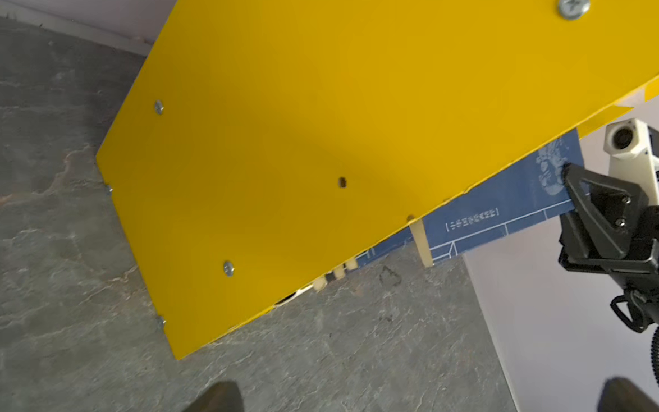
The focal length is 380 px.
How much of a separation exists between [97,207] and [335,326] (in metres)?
0.28

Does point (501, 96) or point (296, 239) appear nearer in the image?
point (501, 96)

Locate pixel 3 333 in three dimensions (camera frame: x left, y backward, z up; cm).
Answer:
(23.1, -34.1, -8.5)

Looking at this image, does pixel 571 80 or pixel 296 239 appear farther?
pixel 296 239

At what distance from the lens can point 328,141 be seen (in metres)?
0.21

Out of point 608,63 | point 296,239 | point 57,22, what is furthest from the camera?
point 57,22

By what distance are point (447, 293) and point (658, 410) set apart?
2.054 ft

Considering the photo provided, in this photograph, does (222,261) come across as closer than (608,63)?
No

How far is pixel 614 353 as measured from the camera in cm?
57.5

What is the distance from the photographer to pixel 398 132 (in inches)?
6.99

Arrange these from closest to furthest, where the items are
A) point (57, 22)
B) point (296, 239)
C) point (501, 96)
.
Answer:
point (501, 96), point (296, 239), point (57, 22)

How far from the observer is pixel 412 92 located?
0.552ft

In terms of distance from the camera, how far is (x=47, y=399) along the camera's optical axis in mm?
338

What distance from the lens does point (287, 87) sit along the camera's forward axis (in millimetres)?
224

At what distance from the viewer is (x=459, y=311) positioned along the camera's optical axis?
0.67m

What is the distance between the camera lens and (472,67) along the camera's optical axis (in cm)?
14.6

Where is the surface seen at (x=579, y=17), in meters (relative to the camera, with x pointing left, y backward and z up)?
(-0.088, -0.115, 0.063)

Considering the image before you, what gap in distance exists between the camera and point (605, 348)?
585mm

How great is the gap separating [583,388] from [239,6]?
764mm

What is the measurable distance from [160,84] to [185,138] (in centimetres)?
4.5

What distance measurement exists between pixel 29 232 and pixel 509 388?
731mm

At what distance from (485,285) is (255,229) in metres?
0.60

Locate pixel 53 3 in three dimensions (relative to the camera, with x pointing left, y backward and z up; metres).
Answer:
(0.288, -0.473, 0.206)
